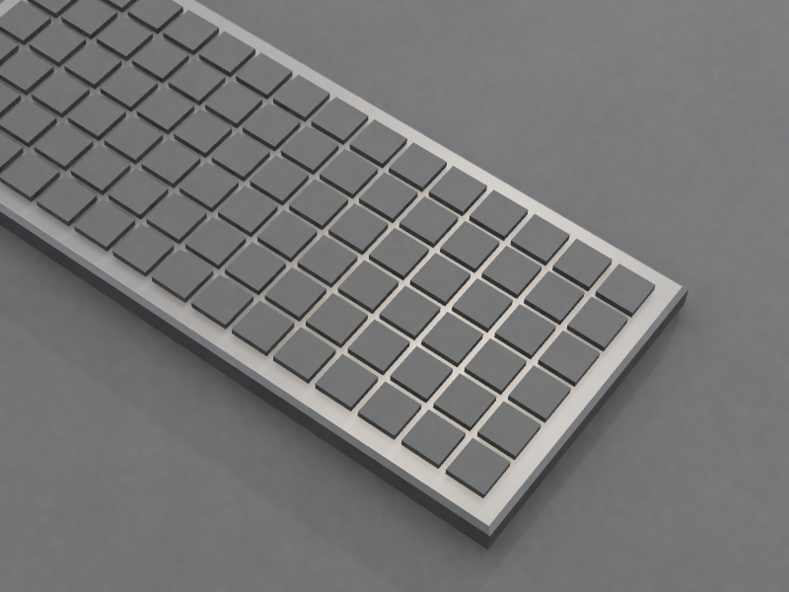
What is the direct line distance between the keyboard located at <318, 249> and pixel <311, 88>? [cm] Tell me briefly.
Just about 7.9 cm.

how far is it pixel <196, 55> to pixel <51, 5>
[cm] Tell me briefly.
Straight line: 6.5 cm.

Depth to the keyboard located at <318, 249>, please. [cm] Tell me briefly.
The camera is 68.5 cm from the keyboard located at <318, 249>.

